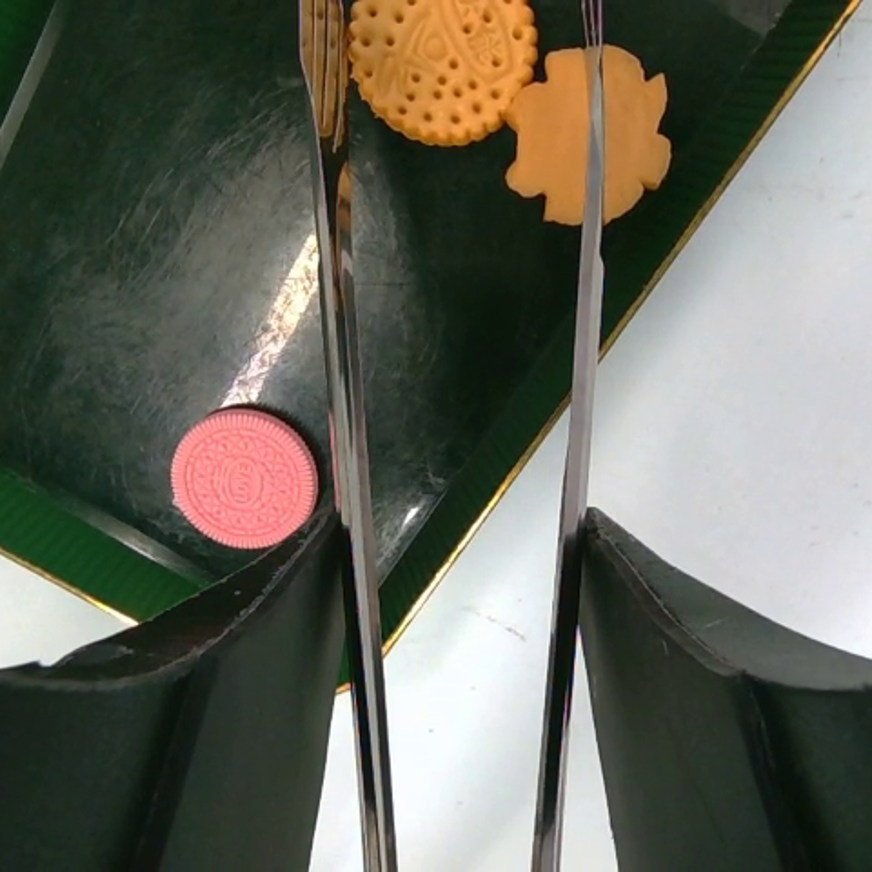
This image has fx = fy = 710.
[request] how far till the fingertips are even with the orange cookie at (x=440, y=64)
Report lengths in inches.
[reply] 4.1in.
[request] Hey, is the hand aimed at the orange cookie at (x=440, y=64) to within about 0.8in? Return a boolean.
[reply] False
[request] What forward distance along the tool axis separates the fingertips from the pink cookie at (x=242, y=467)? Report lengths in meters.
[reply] 0.048m.
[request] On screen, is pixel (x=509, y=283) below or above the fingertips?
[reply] Above.
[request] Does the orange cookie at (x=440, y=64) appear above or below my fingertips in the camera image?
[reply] Above.
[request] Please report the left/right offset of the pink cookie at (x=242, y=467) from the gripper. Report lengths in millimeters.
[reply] Left by 67mm.
